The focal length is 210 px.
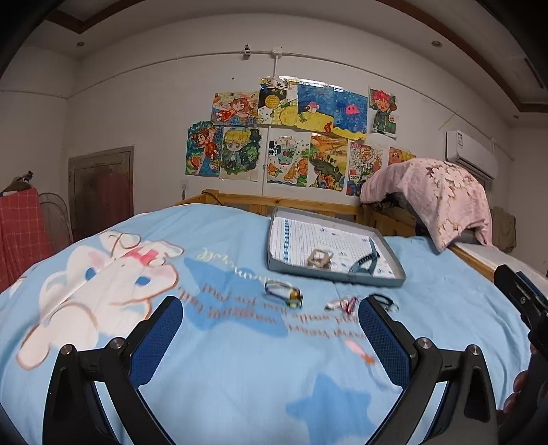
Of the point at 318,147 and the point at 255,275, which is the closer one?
the point at 255,275

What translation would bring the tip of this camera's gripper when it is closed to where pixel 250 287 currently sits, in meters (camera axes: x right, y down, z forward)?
(-0.036, 0.051, 0.236)

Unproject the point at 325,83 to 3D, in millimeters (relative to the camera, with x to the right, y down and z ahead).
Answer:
(378, -1066, 1123)

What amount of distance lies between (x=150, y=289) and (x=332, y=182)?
1317mm

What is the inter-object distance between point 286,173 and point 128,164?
121.4 cm

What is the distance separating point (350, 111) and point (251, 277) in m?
1.362

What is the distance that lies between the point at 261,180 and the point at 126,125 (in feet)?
3.905

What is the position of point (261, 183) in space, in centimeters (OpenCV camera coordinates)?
(-6.0, -36.0, 135.1)

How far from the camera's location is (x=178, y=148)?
1.269 meters

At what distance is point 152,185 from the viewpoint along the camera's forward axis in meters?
1.346

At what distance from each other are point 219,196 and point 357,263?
107.5 centimetres

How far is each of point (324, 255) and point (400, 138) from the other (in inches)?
53.24

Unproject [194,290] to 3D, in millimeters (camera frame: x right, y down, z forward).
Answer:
(-112, 77, 290)

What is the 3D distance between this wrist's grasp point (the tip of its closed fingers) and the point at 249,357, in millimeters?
127

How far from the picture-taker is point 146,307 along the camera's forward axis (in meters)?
0.216

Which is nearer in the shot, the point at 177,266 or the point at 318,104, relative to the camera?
the point at 177,266

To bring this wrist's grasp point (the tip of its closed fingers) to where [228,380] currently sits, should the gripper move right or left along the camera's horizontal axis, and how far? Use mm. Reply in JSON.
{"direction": "left", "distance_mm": 42}

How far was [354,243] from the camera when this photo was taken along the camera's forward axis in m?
0.596

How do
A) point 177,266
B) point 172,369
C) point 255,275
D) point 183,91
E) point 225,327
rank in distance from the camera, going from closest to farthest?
point 172,369, point 225,327, point 177,266, point 255,275, point 183,91

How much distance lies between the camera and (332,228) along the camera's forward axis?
2.129ft

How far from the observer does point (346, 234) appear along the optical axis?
63.8 centimetres

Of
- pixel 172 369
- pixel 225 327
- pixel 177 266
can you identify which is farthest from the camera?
pixel 177 266

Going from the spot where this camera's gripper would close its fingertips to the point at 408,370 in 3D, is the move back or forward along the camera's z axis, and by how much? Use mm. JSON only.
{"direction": "back", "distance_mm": 78}

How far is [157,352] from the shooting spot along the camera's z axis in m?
0.072

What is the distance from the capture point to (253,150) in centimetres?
128.3

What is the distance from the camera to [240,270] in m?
0.411

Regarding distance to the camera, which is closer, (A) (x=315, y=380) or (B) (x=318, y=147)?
(A) (x=315, y=380)
